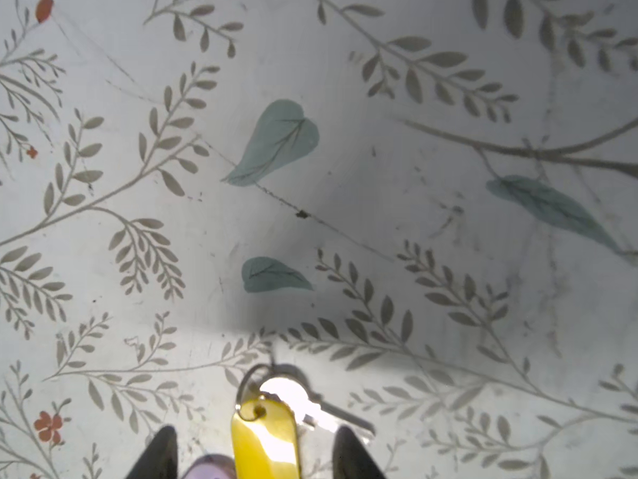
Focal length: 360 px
- The spot at x=375, y=85 is how far from the camera? A rough figure will do. Spell it out.
- eleven centimetres
- How much is the distance from the spot at x=534, y=150 to the spot at x=295, y=388? A rough figure will do. Spell it out.
- ten centimetres
- dist the spot at x=586, y=473 to the spot at x=470, y=474? A rough figure will do. Spell it out.
- three centimetres
- Report the depth value at the spot at x=295, y=388. A rough figure will do. Spell it out.
- twelve centimetres
